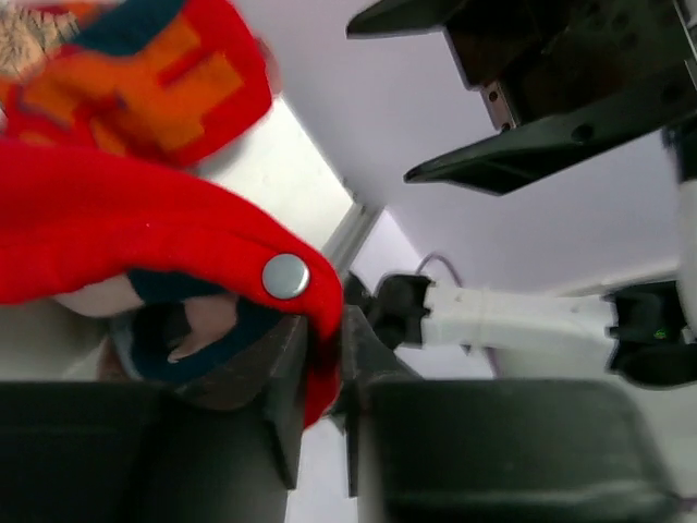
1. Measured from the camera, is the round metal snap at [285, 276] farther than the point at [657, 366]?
No.
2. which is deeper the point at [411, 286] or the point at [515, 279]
The point at [515, 279].
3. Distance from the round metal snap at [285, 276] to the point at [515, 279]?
~743 millimeters.
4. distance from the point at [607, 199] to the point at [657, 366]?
~333 millimeters.
